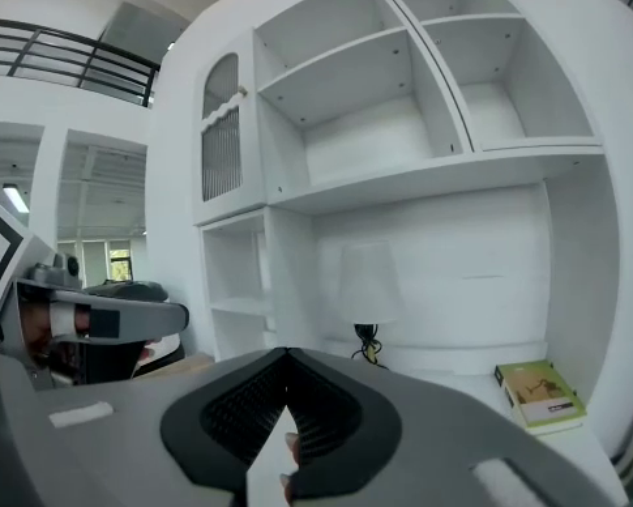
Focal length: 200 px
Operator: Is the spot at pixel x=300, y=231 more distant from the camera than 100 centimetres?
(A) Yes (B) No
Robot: B
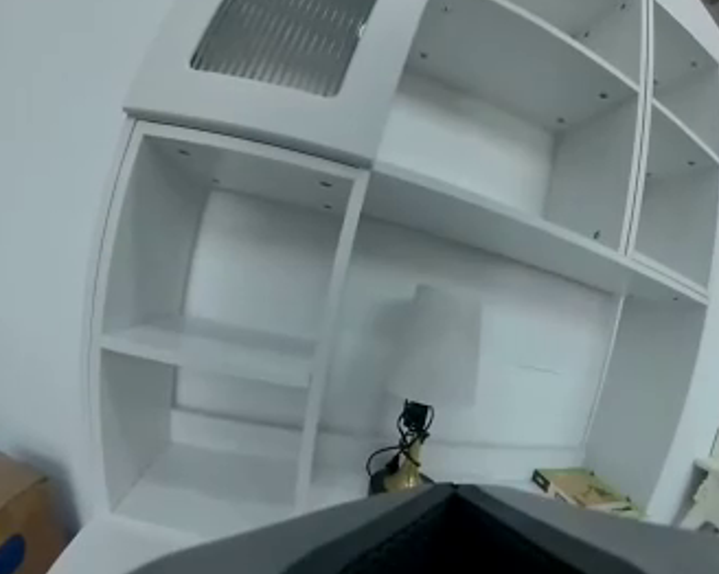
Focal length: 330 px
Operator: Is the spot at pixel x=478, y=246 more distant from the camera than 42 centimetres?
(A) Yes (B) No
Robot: A
